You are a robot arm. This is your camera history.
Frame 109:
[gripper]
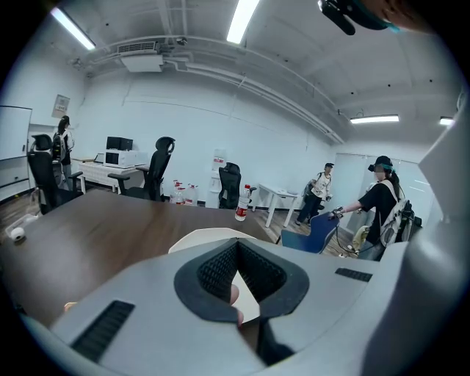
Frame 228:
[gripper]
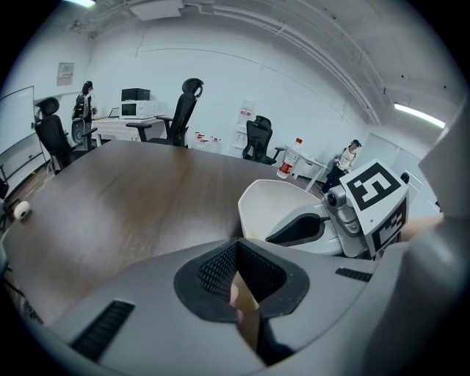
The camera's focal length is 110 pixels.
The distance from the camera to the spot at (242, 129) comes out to 2.08 meters.
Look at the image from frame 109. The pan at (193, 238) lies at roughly 0.33 meters from the camera.
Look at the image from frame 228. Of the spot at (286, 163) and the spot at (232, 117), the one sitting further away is the spot at (232, 117).
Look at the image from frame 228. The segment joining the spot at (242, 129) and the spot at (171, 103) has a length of 1.56 meters.
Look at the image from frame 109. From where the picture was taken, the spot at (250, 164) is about 2.70 meters away.
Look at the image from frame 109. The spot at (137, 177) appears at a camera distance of 1.73 meters.
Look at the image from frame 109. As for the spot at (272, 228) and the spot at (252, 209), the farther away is the spot at (252, 209).
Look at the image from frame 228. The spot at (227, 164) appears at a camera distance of 0.55 meters.
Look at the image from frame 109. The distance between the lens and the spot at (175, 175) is 2.24 meters.
